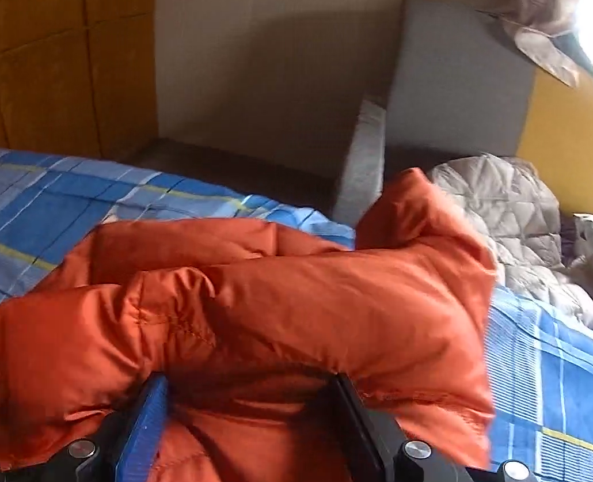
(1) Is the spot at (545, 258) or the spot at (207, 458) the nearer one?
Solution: spot at (207, 458)
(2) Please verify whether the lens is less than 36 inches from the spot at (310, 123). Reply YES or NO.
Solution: NO.
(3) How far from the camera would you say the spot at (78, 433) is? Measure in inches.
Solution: 3.2
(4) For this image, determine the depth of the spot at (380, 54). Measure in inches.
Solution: 41.8
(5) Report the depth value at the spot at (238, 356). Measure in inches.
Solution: 4.2
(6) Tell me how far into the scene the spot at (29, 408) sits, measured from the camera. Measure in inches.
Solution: 3.1
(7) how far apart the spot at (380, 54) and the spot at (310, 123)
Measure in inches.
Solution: 14.8
